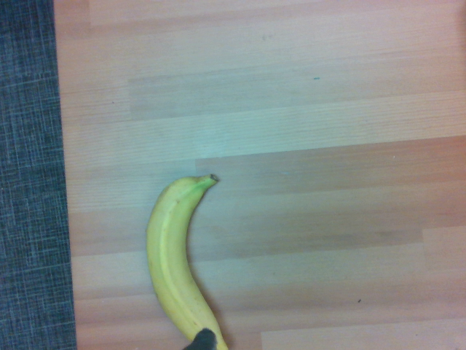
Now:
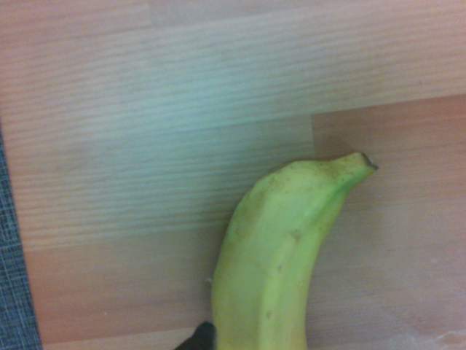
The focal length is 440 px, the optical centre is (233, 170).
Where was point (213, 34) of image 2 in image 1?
[156, 124]
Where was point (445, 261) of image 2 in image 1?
[249, 224]
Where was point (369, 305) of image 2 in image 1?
[217, 242]
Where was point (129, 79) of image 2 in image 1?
[120, 141]
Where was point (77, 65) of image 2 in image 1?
[99, 135]
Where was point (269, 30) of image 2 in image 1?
[179, 124]
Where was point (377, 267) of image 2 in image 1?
[220, 225]
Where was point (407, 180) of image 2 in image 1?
[234, 188]
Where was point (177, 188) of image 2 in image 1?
[136, 188]
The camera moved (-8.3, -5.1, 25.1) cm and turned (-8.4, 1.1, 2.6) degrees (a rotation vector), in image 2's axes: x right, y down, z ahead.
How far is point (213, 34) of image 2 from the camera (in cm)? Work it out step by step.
Same point in image 1: (156, 124)
Lens distortion: small
Corrected for the turn = (156, 124) rotated by (8.4, -1.1, -2.6) degrees = (142, 61)
Shift in x = 142 - 213 = -71 px
Pixels from centre = 142 - 233 = -91 px
Depth = (focal length × move right - pixels from centre × move ahead) / shift = (440 × (-8.3) - (-91) × 25.1) / (-71) = (-3652 - (-2284.1)) / (-71) = -1367.9 / (-71) = 19.3 cm
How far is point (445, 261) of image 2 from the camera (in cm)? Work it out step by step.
Same point in image 1: (249, 224)
Lens distortion: small
Corrected for the turn = (249, 224) rotated by (8.4, -1.1, -2.6) degrees = (241, 159)
Shift in x = 241 - 445 = -204 px
Pixels from centre = 241 - 233 = 8 px
Depth = (focal length × move right - pixels from centre × move ahead) / shift = (440 × (-8.3) - 8 × 25.1) / (-204) = (-3652 - 200.8) / (-204) = -3852.8 / (-204) = 18.9 cm
